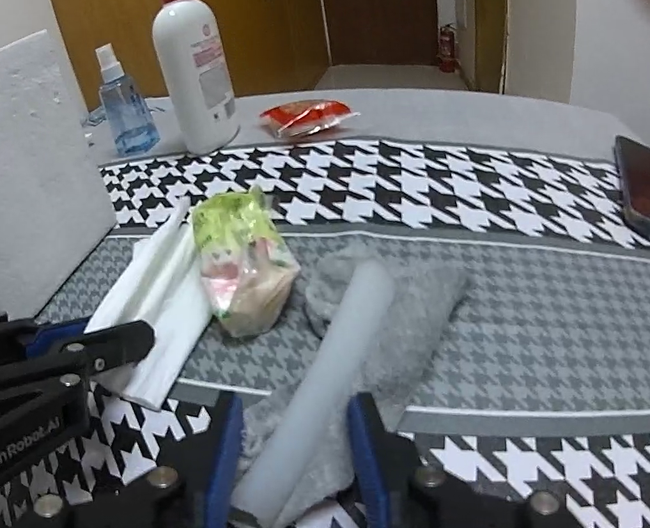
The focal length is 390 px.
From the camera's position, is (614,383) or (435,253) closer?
(614,383)

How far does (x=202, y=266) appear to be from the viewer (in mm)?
170

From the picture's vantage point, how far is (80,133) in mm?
220

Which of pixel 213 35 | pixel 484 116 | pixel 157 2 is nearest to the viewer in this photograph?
pixel 213 35

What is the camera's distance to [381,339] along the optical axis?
0.138m

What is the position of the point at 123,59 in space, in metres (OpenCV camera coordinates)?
(-0.768, -0.833, 1.244)

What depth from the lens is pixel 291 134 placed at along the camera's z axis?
0.319 metres

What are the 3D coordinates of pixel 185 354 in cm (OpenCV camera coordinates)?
(-6.3, 4.0, 16.5)

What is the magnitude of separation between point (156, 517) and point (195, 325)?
0.122m

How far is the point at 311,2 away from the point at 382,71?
0.893 meters

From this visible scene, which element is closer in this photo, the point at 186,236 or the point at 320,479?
the point at 320,479

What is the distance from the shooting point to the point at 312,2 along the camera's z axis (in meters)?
2.825

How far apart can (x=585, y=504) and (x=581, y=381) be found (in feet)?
0.178

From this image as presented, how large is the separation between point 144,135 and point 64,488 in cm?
36.1

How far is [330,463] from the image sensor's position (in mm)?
110

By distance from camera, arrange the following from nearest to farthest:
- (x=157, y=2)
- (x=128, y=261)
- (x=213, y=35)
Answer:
(x=128, y=261) → (x=213, y=35) → (x=157, y=2)

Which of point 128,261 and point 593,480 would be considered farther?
point 128,261

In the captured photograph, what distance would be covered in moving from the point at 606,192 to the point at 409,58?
3678mm

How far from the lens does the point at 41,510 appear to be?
0.052m

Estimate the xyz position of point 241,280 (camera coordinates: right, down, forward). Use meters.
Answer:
(-0.035, 0.007, 0.162)

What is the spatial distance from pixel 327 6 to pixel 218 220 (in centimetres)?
377.7

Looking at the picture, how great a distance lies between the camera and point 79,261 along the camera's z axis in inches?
9.26

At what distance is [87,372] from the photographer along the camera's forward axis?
0.398ft
